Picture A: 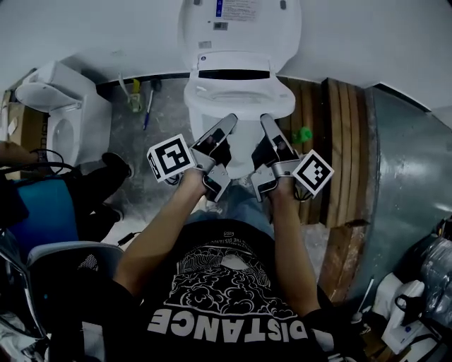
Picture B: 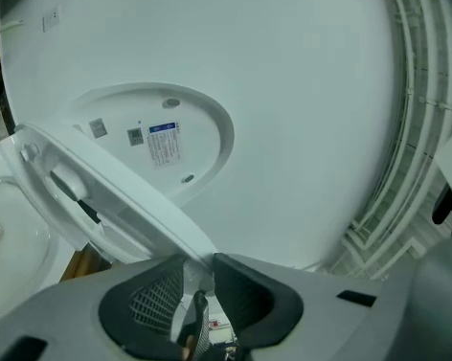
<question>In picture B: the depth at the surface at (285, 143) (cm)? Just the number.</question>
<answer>60.9</answer>
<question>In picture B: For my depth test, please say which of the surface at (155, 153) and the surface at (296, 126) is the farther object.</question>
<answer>surface at (296, 126)</answer>
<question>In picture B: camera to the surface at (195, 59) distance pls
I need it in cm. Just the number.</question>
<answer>35.0</answer>
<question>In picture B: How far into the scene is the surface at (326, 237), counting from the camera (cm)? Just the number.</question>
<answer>135.7</answer>
